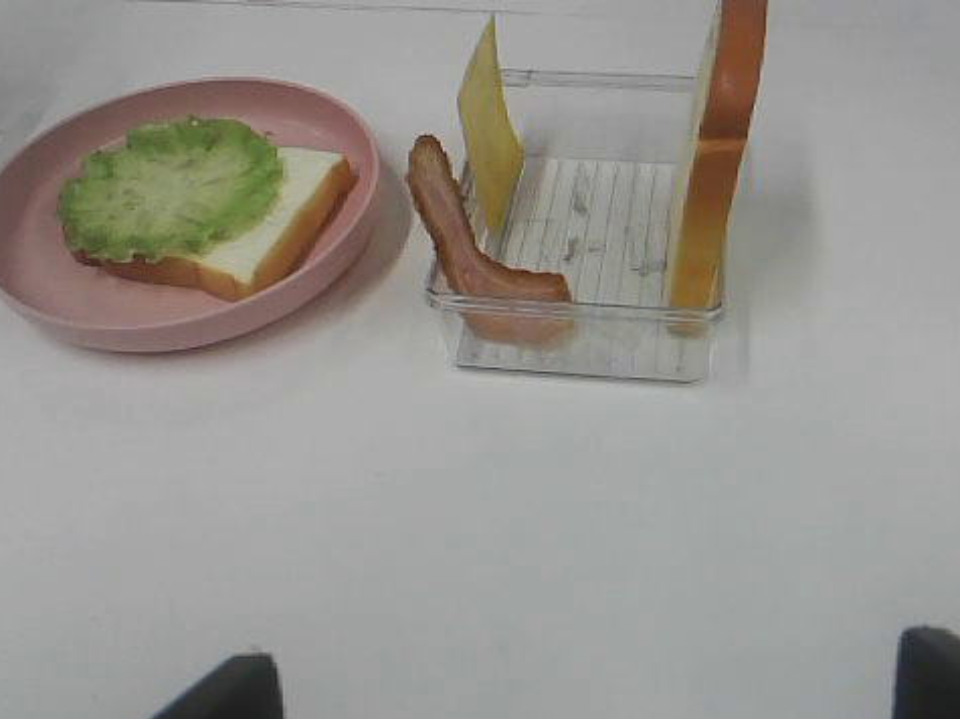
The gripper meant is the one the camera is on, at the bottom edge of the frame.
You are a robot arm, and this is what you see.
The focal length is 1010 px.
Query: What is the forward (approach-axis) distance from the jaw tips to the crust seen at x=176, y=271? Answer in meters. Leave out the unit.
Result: 0.401
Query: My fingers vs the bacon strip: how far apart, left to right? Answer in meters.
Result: left by 0.039
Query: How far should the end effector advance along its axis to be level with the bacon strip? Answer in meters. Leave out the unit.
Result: 0.358
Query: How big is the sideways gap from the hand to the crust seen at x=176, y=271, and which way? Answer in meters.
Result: left by 0.187
